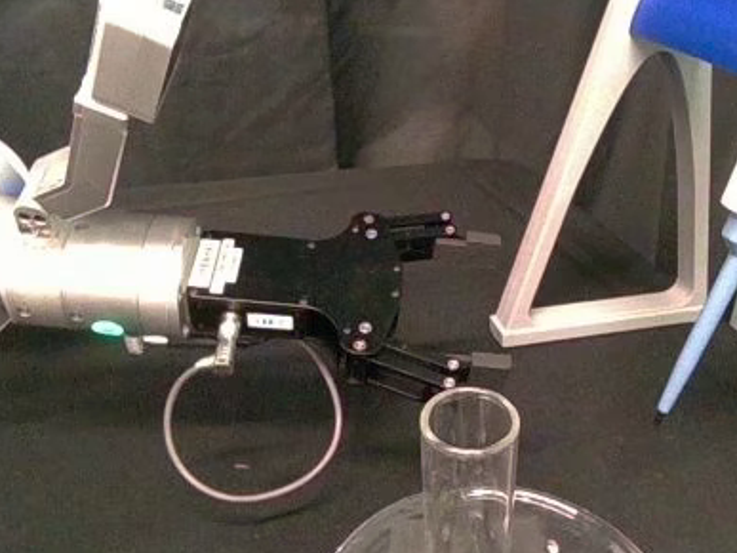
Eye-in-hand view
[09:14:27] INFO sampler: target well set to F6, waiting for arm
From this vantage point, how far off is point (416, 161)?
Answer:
823 mm.
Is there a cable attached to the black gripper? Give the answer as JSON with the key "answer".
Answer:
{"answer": "yes"}
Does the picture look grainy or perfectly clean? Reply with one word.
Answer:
Grainy
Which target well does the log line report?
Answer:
The log line reports the target well as F6.
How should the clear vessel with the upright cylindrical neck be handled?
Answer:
Grip it gently and keep it upright, since it looks like it could break.
